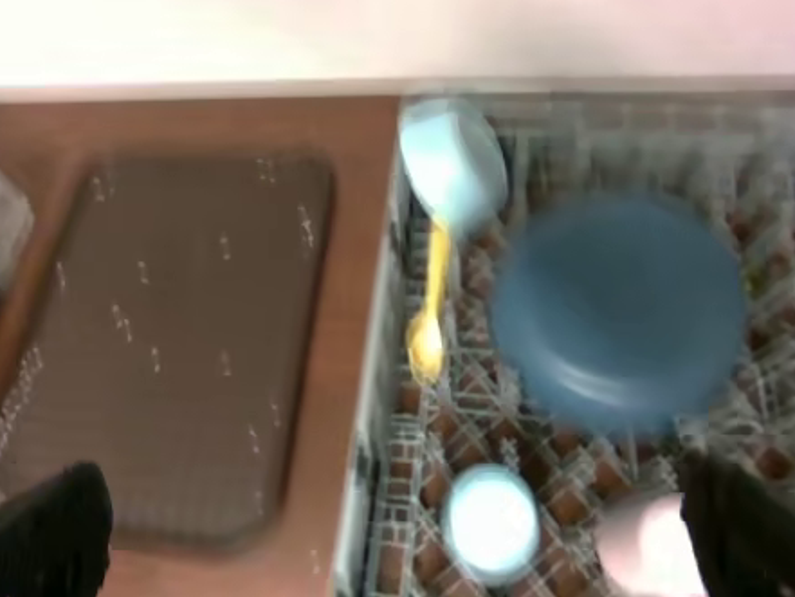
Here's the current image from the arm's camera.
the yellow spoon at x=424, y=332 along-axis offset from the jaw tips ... 0.39 meters.
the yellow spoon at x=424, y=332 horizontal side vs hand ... Right.
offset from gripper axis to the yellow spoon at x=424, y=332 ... Right 0.03 meters, down 0.17 meters.
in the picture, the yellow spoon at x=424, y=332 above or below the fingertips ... Above.
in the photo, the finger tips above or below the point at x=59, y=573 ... Above.
